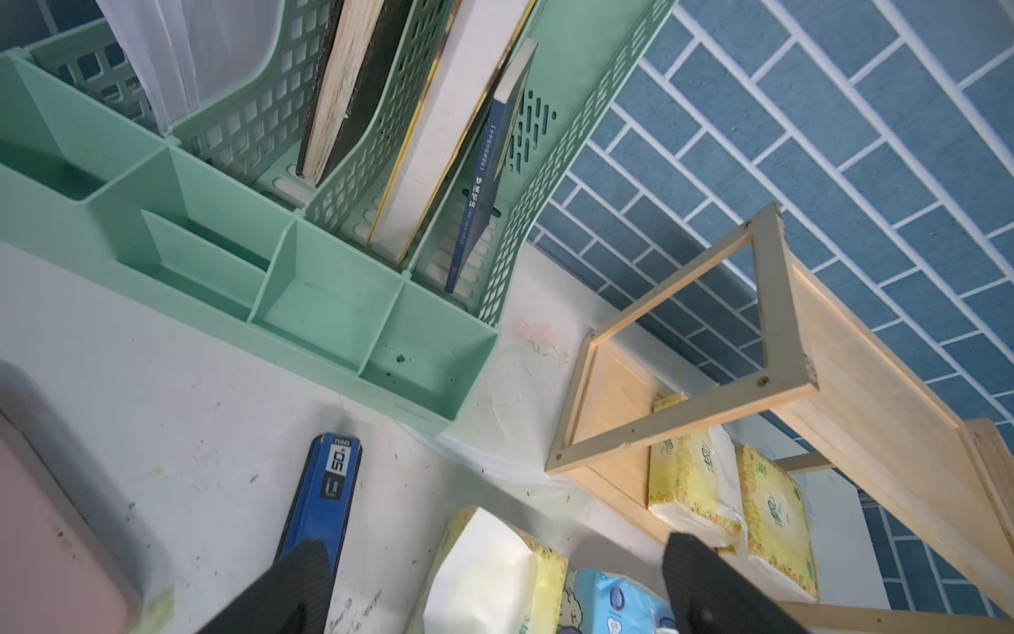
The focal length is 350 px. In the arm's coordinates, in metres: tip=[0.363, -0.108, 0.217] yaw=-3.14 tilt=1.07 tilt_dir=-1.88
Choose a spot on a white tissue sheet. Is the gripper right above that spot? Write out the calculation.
White tissue sheet: pixel (484, 582)
Going straight down, the gripper lands at: (351, 551)
Gap right in the image ≈ 0.080 m
Gap up in the image ≈ -0.017 m
Image right, in the arm's axes = (cos(yaw), sin(yaw)) = (cos(-3.14), sin(-3.14)) = (-1.000, -0.002)
Image up, in the arm's axes = (-sin(yaw), cos(yaw)) = (0.002, -1.000)
Move = gap right × image right + gap up × image up = 0.080 × (-1.000, -0.002) + (-0.017) × (0.002, -1.000) = (-0.080, 0.017) m
Goal = tip + move = (0.363, -0.108) + (-0.080, 0.017) = (0.283, -0.091) m
Distance to move = √((-0.080)² + 0.017²) = 0.082 m
Lined up (within 0.02 m)? 0.082 ≥ 0.02, so no
